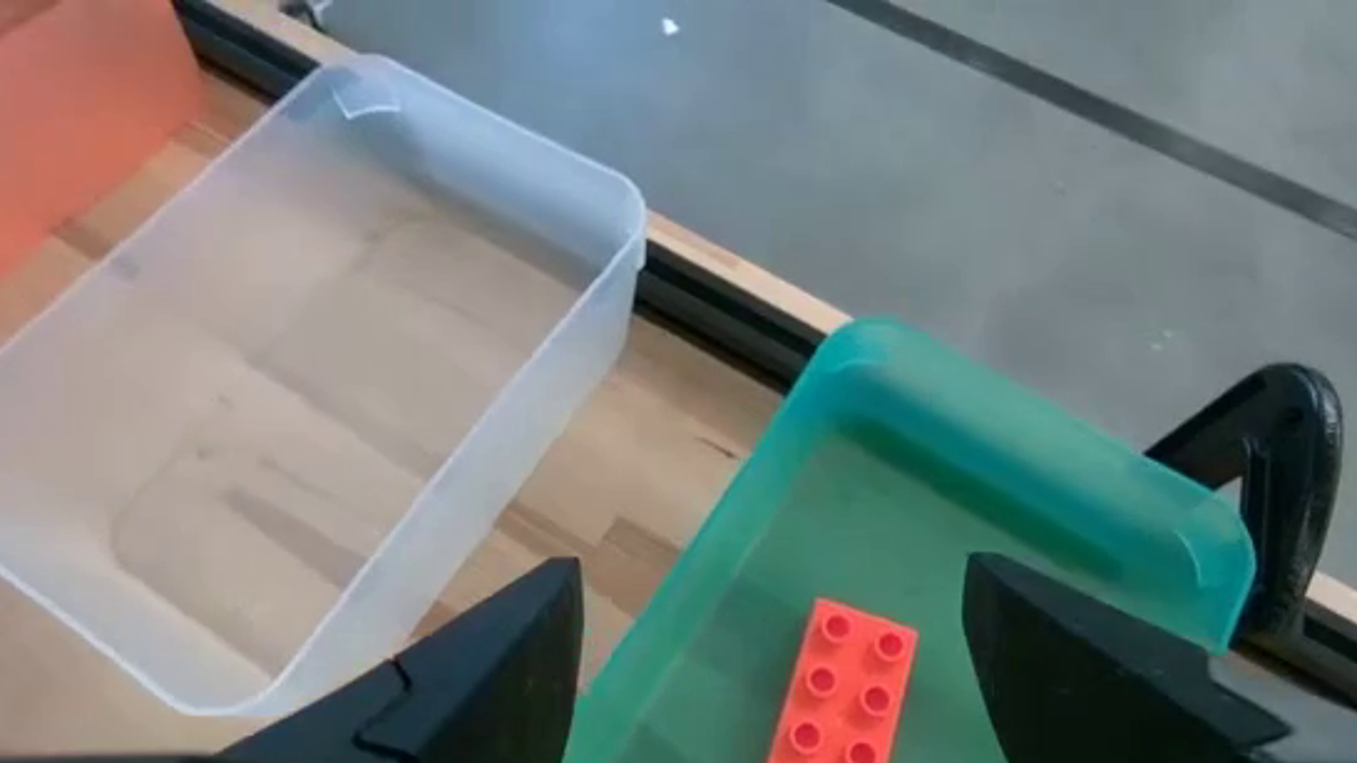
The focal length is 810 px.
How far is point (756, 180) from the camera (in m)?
1.435
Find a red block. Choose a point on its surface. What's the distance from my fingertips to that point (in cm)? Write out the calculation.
Where the fingertips would meet: at (782, 586), depth: about 10.9 cm
Red block: at (836, 721), depth: about 22.9 cm
Forward = object depth - fingertip depth = 22.9 - 10.9 = 12.0 cm
Right of the fingertips: about 2.7 cm
Down from the fingertips: about 5.9 cm
Distance = sqrt(forward^2 + right^2 + down^2) = sqrt(12.0^2 + 2.7^2 + 5.9^2) = 13.6 cm
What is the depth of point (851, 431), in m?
0.284
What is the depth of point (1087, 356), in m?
1.315
